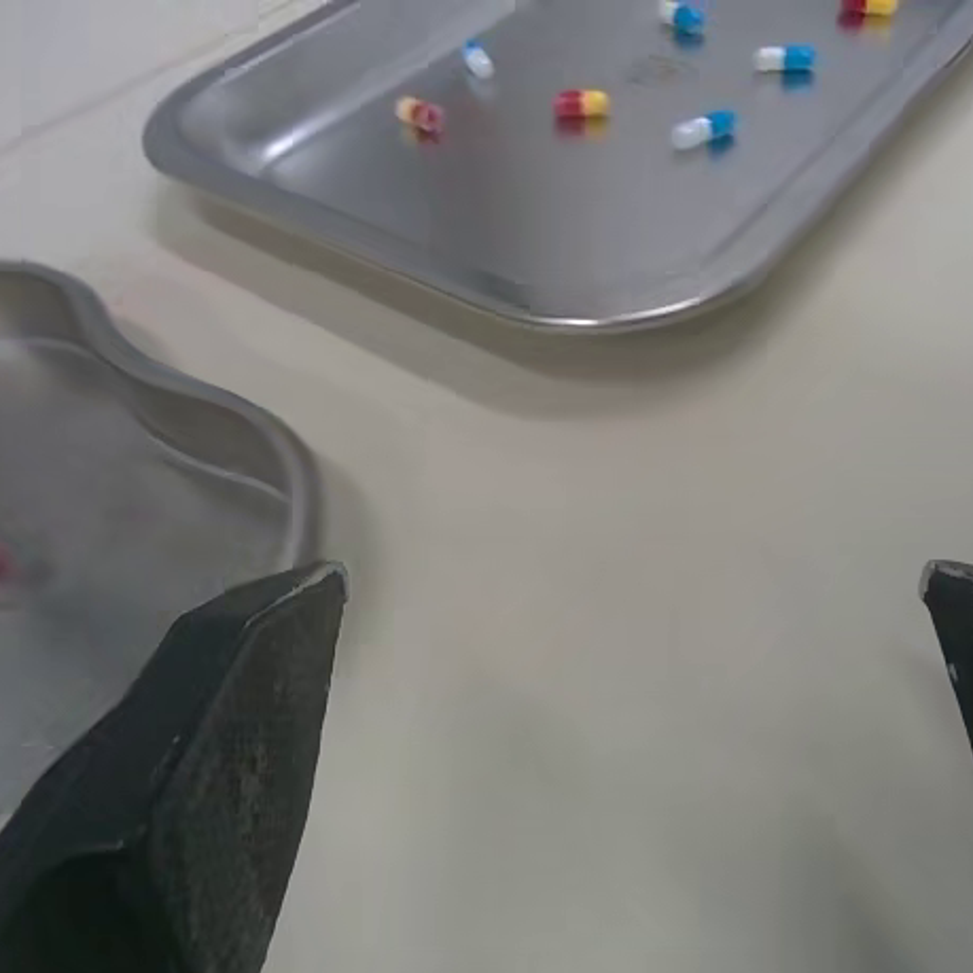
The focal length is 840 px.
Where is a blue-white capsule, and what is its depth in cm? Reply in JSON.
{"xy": [717, 126], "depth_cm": 25.9}
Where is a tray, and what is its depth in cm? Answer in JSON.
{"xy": [136, 488], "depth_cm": 18.9}
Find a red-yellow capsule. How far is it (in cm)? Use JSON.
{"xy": [575, 104], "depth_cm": 27.6}
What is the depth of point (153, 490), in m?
0.19
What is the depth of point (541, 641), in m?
0.16
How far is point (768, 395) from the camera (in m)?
0.19
